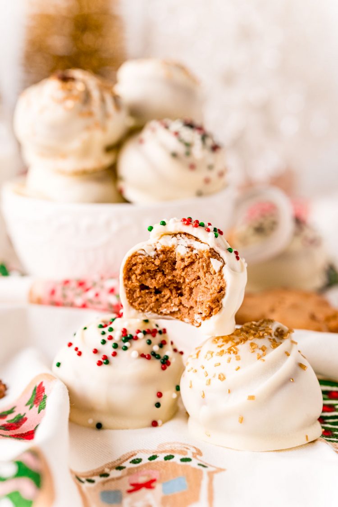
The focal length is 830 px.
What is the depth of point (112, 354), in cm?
21.7
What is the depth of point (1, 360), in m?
0.25
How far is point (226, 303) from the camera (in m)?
0.20
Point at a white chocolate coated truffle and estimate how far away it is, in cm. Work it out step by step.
Pixel: (252, 390)
Edges: (183, 373), (321, 408)
Span in the image = sqrt((321 - 183)^2 + (408 - 373)^2) = 142 px
Physical span: about 3.5 cm
Distance from the camera = focal length * physical span / span in the image = 830 * 3.5 / 142 = 20.5 cm
